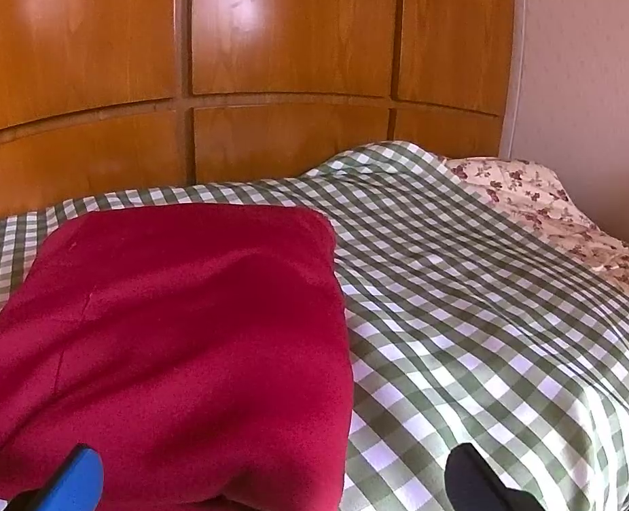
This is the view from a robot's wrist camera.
Prompt: Does the floral sheet at 577,232 fall at a range of less than 84 centimetres from the camera? (Y/N)
Response: Y

Prompt: Does the green-and-white checked bed cover at 442,353 fall at a range of less than 17 centimetres from the camera? (Y/N)
Response: N

Prompt: Does pixel 580,200 fall at a range of less than 200 centimetres from the camera? (Y/N)
Response: Y

Prompt: Does the dark red garment at 170,367 fall at a range of less than 8.2 centimetres from the camera? (Y/N)
Response: N

Prompt: Does pixel 520,39 fall at a range of less than 43 centimetres from the camera? (Y/N)
Response: N

